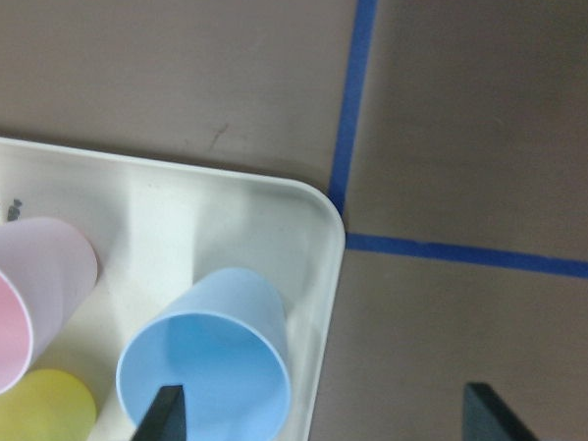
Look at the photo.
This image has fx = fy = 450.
Question: Along the viewing direction, how far away is pixel x=458, y=255, in mm?
Answer: 262 millimeters.

Question: What depth does the camera see pixel x=216, y=47 at, in mm?
Answer: 241 millimeters.

Question: For this image, determine the depth of pixel x=465, y=137. (Unit: mm)
Answer: 245 millimeters.

